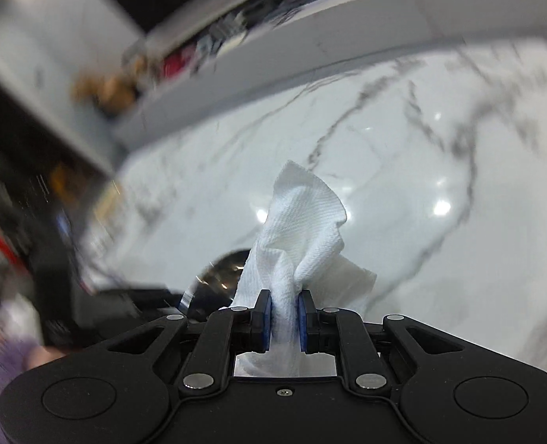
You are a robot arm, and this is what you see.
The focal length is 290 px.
The estimated depth of the crumpled white paper towel at (303, 229) from the camera is 14.4 centimetres.
The direct distance between the crumpled white paper towel at (303, 229) and pixel (137, 246) works out to 50.1 centimetres.
The depth of pixel (409, 163) is 29.5 centimetres.
The real-world distance between pixel (475, 28) and pixel (409, 163) is approximately 127.2 centimetres.
The real-world distance between pixel (433, 235) and pixel (238, 42) is approximately 167.2 centimetres.
